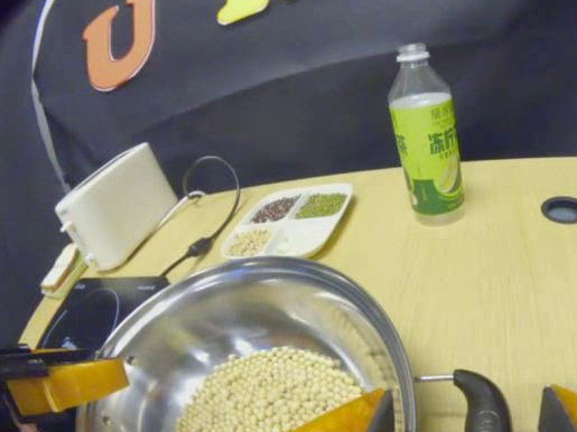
less depth (the surface at [466, 364] vs the surface at [328, 174]): The surface at [466, 364].
the surface at [252, 297] depth: 29.3cm.
range to the surface at [455, 325]: 24.0cm.
